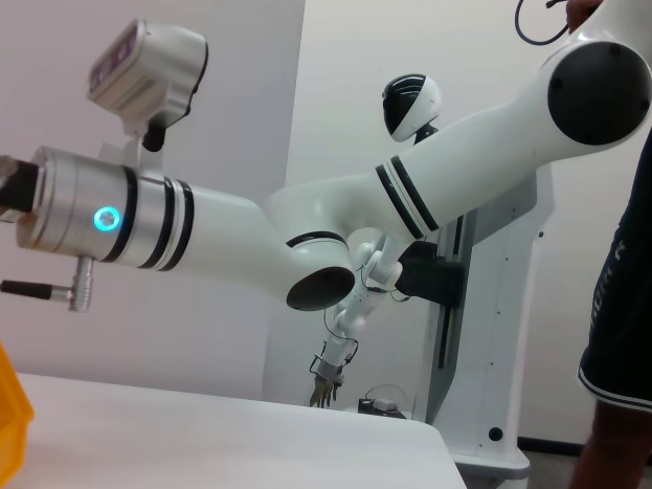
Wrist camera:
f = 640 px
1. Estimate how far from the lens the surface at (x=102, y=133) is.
74.6 centimetres from the camera.
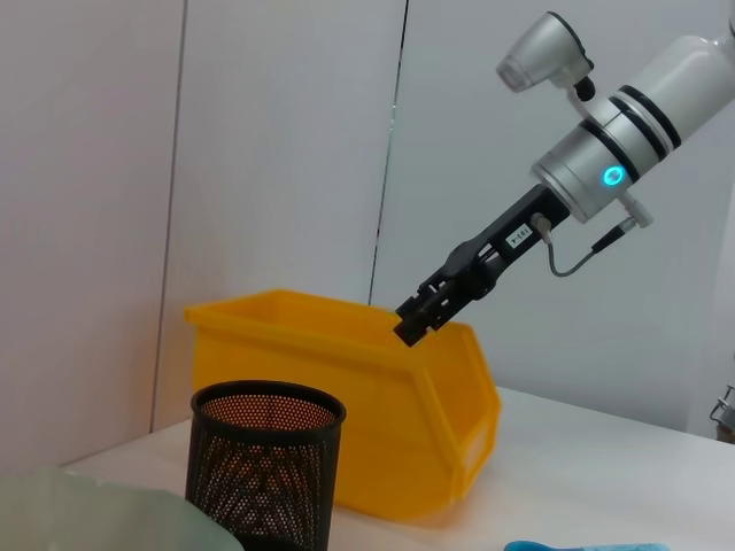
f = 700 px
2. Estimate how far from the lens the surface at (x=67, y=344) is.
48.5 centimetres from the camera.
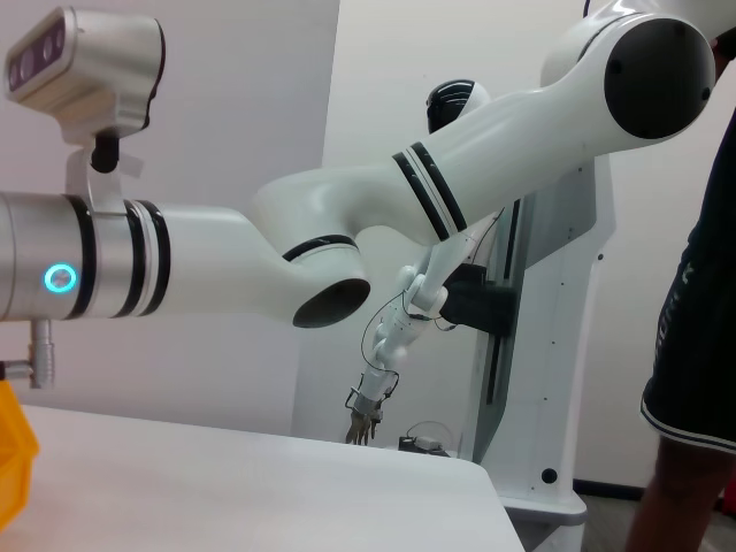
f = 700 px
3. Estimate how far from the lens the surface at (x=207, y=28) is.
73.8 centimetres from the camera.
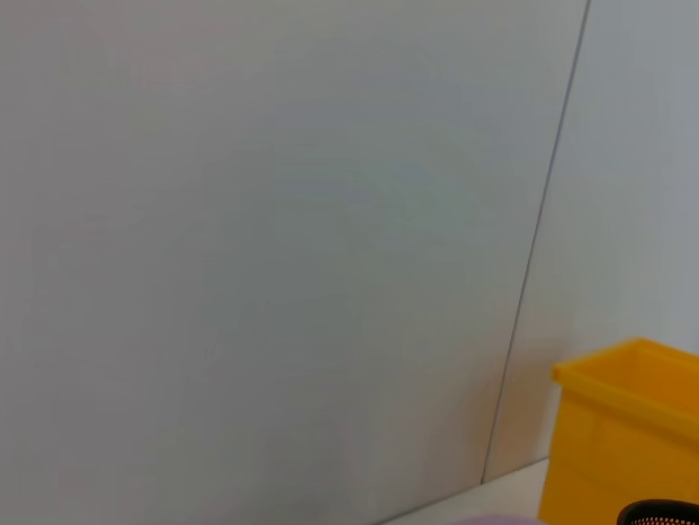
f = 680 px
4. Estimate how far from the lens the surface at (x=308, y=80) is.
31.4 centimetres from the camera.
